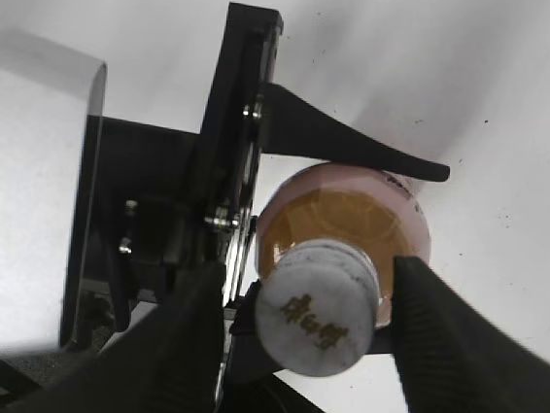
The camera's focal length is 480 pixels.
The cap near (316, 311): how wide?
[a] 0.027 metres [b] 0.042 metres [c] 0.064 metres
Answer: [a]
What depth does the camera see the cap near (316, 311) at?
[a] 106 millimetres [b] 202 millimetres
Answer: [a]
